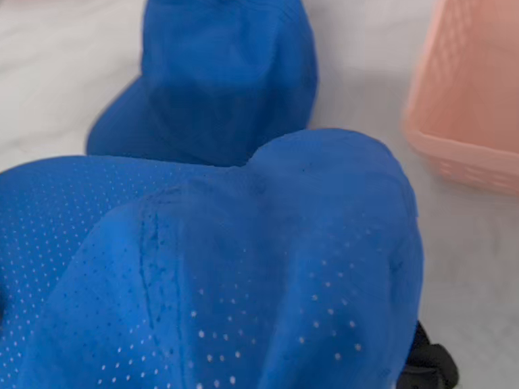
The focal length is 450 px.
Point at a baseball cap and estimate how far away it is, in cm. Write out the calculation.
Pixel: (224, 90)
Opposite edges: (142, 23), (314, 97)
Size in the image = √((314 - 142)² + (97 - 23)²) = 187 px
Actual size ≈ 15.1 cm
Distance = focal length · actual size / size in the image = 450 · 15.1 / 187 = 36.3 cm
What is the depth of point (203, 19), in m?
0.358
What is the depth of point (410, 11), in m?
0.371
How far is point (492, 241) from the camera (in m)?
0.291
